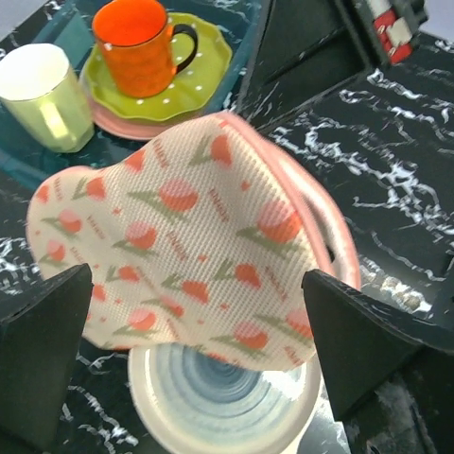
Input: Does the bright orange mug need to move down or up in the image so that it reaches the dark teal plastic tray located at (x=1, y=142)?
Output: down
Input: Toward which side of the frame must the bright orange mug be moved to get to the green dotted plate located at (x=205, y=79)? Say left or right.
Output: right
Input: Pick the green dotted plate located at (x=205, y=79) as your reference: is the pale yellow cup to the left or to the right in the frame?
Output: left
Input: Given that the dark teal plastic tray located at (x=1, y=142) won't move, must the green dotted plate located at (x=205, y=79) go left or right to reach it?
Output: left
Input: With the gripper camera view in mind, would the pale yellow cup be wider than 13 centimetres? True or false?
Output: false
